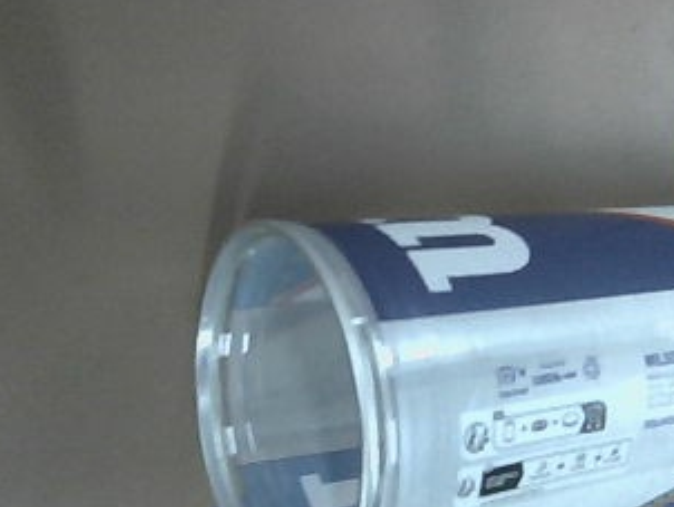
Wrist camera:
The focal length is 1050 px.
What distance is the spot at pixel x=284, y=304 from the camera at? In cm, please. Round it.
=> It's 22 centimetres away.
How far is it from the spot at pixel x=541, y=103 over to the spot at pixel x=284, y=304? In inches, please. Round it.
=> Somewhere around 4 inches.
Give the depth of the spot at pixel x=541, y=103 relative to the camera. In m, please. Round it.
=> About 0.27 metres.
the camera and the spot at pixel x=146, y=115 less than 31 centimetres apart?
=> yes
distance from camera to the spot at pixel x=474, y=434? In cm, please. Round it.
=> I'd estimate 19 centimetres.
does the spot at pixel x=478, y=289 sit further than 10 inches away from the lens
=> no
